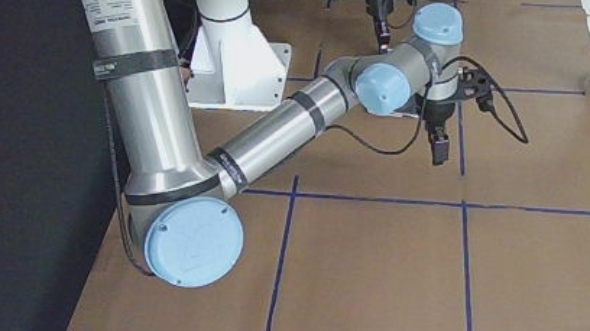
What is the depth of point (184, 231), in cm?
62.5
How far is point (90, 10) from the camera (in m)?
0.582
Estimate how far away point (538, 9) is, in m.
1.673
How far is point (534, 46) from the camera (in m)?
1.571
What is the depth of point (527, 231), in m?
1.197
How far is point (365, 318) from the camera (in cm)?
107.5
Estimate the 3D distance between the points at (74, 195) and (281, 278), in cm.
52.0
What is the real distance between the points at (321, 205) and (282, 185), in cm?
11.2
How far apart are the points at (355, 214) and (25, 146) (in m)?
0.668
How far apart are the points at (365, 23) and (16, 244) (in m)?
1.108
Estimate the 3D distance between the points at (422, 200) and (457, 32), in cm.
49.7
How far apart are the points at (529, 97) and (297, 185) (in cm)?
68.4
